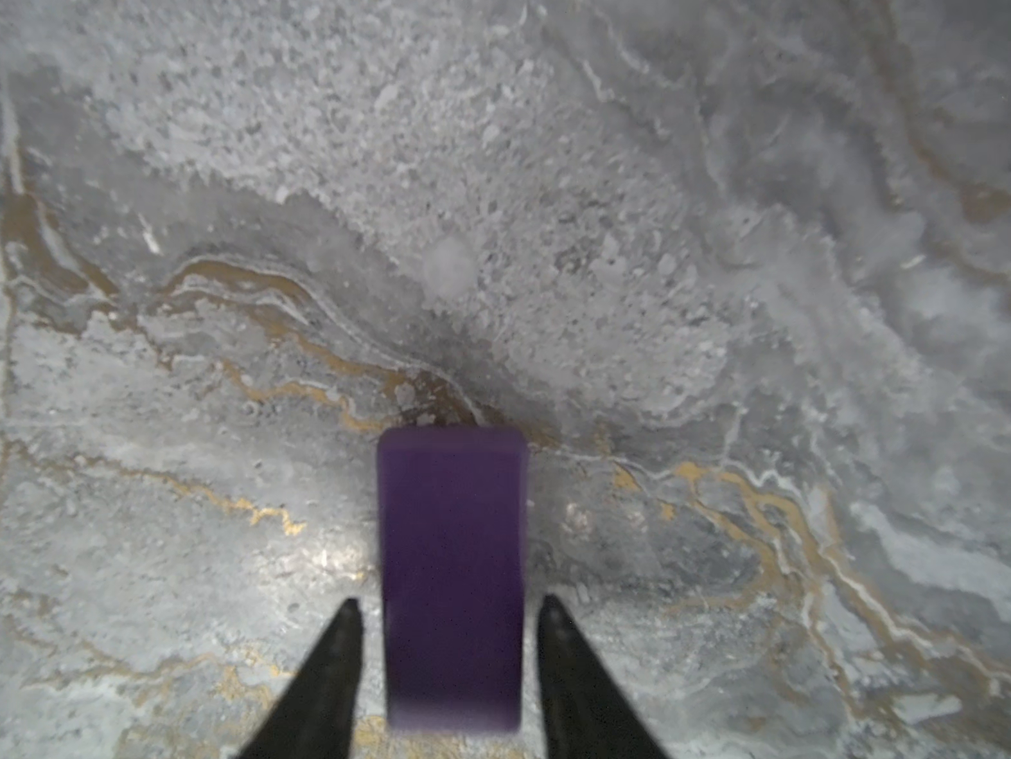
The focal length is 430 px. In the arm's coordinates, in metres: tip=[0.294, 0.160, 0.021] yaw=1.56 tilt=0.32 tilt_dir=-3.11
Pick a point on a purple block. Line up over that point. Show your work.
Purple block: at (451, 535)
Going straight down, the gripper lands at: (458, 624)
Offset right in the picture ≈ -0.001 m
Offset up in the picture ≈ 0.024 m
Picture right, in the arm's axes = (cos(yaw), sin(yaw)) = (cos(1.56), sin(1.56)) = (0.011, 1.000)
Picture up, in the arm's axes = (-sin(yaw), cos(yaw)) = (-1.000, 0.011)
Move = offset right × picture right + offset up × picture up = -0.001 × (0.011, 1.000) + 0.024 × (-1.000, 0.011) = (-0.024, -0.001) m
New position = tip + move = (0.294, 0.160) + (-0.024, -0.001) = (0.270, 0.159) m
Distance to move = √((-0.024)² + (-0.001)²) = 0.024 m
Lined up to begin with (within 0.02 m)? 0.024 ≥ 0.02, so no
